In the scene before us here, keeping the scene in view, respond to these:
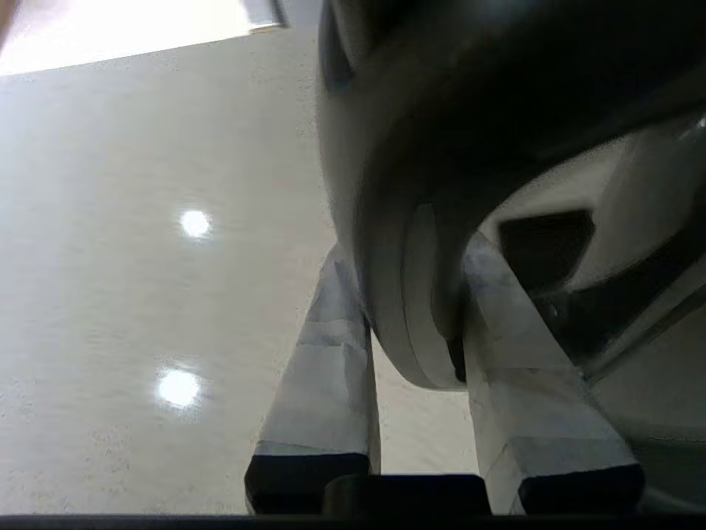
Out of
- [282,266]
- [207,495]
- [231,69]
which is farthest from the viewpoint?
[231,69]

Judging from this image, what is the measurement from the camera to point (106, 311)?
29.0 centimetres

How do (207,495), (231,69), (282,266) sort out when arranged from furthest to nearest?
(231,69), (282,266), (207,495)

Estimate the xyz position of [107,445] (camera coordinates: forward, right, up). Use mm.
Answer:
(255, -131, -96)

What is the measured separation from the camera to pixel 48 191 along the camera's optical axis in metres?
0.339

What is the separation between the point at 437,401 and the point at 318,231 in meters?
0.121

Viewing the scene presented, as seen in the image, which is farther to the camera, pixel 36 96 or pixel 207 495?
pixel 36 96

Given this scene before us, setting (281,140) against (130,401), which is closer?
(130,401)

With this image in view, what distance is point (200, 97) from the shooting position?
13.87 inches

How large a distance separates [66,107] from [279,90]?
172 millimetres

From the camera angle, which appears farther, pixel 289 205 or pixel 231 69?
pixel 231 69

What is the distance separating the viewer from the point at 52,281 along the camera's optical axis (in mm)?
306

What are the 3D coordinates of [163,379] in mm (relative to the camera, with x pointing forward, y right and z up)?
(265, -104, -63)

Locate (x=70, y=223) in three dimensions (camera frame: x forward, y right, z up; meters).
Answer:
(0.323, -0.189, 0.028)

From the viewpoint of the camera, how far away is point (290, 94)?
0.340m

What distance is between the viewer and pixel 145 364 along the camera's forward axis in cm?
27.1

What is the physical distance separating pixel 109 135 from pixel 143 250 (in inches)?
4.22

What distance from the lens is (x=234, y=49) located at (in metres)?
0.371

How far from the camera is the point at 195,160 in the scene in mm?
327

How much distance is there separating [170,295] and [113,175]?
10.9 centimetres

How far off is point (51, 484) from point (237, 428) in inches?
4.04

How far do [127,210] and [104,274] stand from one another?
46 millimetres

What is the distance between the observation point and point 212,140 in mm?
332
